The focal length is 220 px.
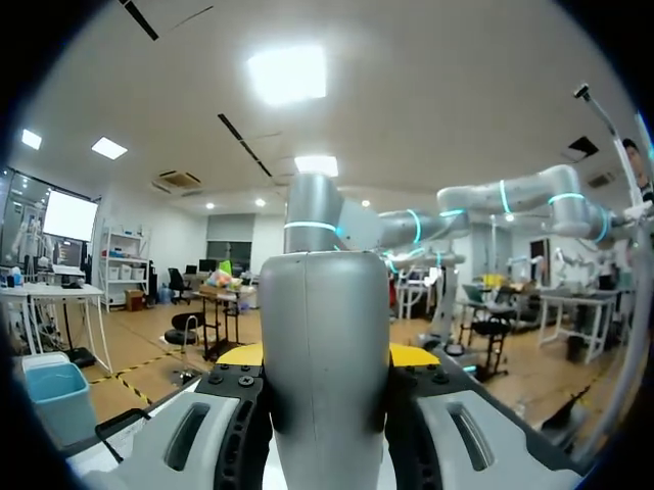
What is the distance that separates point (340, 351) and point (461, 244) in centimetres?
558.4

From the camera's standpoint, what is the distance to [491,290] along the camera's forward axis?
3.34 m

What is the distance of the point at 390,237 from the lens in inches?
21.01

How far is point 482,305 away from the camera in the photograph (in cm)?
171.0

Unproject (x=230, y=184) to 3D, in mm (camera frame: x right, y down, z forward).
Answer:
(-1935, -1301, 3659)

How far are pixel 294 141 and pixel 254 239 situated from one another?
3.19 metres

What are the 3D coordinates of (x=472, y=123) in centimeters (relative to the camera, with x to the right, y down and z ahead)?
(153.2, -141.5, 167.4)

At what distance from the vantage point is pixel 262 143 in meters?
2.45

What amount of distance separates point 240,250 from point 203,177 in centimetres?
228.0

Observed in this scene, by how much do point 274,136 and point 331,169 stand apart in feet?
3.72

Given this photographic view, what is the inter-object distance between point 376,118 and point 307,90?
32.79 inches

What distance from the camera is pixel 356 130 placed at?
220.3cm

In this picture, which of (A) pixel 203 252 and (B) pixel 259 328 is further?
(A) pixel 203 252

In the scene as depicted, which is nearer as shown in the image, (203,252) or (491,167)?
(491,167)

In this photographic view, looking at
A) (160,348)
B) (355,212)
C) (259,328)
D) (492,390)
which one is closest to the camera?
(355,212)

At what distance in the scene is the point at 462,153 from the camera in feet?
7.59

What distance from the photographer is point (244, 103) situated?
5.438 ft

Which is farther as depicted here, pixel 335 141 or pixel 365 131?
pixel 335 141

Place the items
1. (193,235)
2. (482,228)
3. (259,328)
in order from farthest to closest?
(193,235)
(482,228)
(259,328)

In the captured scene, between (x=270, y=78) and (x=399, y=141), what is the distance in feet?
5.55

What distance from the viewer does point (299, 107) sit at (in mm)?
1820

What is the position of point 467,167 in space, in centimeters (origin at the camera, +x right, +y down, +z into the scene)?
(205.2, -128.4, 263.7)

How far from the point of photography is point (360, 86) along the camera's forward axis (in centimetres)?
150.4
